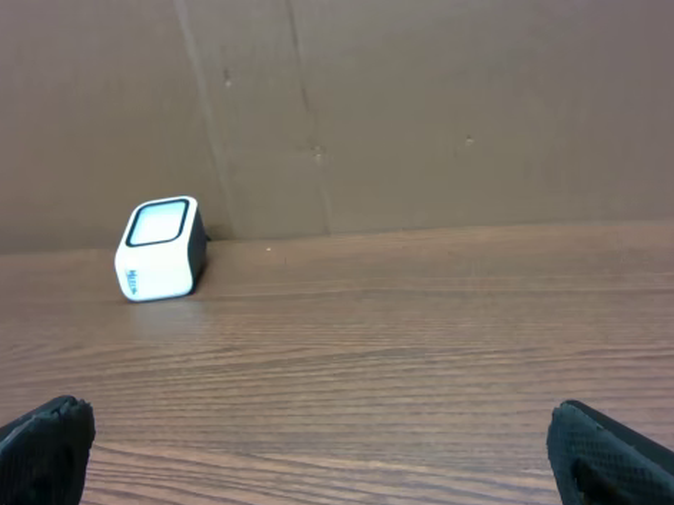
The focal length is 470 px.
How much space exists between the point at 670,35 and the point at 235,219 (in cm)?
56.1

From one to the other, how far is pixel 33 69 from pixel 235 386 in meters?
0.57

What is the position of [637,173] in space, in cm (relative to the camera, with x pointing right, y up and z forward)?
(34.9, 9.2, 54.2)

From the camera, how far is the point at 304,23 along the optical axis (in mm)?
542

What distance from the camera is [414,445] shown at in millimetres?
312

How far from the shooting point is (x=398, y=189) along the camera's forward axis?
1.999ft

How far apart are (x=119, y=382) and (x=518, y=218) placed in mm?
492

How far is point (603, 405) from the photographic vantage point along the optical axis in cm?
31.9

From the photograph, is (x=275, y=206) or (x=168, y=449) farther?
(x=275, y=206)

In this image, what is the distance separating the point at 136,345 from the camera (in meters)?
0.47

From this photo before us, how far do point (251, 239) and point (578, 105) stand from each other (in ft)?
1.49

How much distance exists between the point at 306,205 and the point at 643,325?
415 millimetres

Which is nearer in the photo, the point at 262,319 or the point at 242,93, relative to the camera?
the point at 262,319

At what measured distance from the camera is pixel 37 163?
2.370 feet

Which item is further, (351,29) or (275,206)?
(275,206)

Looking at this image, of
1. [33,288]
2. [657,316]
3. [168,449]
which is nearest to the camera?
[168,449]

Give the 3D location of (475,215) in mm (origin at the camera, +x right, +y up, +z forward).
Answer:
(179, 48, 604)

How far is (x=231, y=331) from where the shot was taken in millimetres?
470

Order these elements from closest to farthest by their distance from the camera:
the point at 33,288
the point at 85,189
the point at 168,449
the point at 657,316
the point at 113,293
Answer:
the point at 168,449 → the point at 657,316 → the point at 113,293 → the point at 33,288 → the point at 85,189

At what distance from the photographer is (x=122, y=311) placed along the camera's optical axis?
0.54 meters

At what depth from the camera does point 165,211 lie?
0.59m

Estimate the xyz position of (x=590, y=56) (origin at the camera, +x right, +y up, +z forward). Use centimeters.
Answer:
(27.1, 21.0, 49.7)

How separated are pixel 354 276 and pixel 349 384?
179 mm
